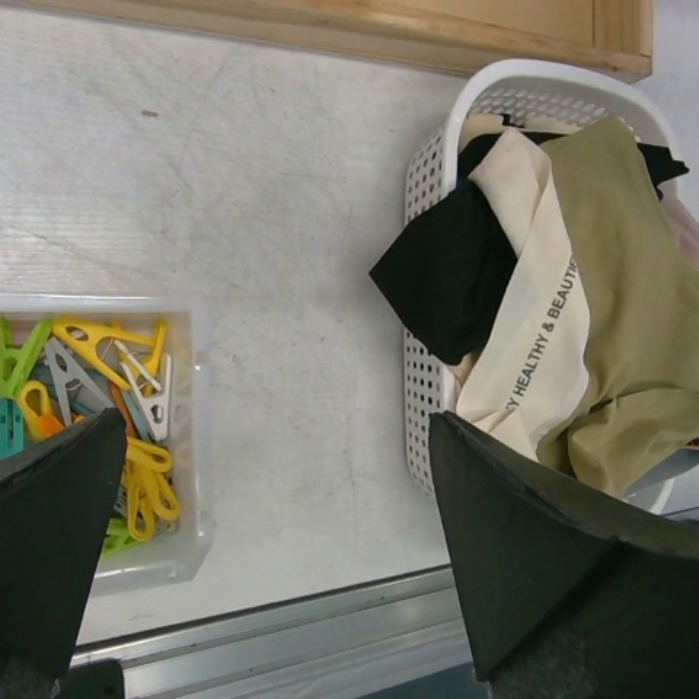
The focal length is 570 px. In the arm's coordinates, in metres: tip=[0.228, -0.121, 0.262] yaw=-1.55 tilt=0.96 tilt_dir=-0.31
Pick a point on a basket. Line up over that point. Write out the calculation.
Basket: at (520, 88)
Where the gripper would land: (142, 383)
Offset right in the picture: about 0.252 m
Offset up in the picture: about 0.210 m
Picture right, in the arm's axes = (cos(yaw), sin(yaw)) = (cos(-1.55), sin(-1.55)) = (0.021, -1.000)
Picture up, in the arm's axes = (-sin(yaw), cos(yaw)) = (1.000, 0.021)
Move = offset right * picture right + offset up * picture up = 0.252 * (0.021, -1.000) + 0.210 * (1.000, 0.021) = (0.215, -0.248) m
Target = tip + move = (0.228, -0.121) + (0.215, -0.248) = (0.443, -0.369) m
Length of the move = sqrt(0.215^2 + (-0.248)^2) = 0.328 m
Lined up before the move (within 0.02 m)? 0.328 >= 0.02, so no
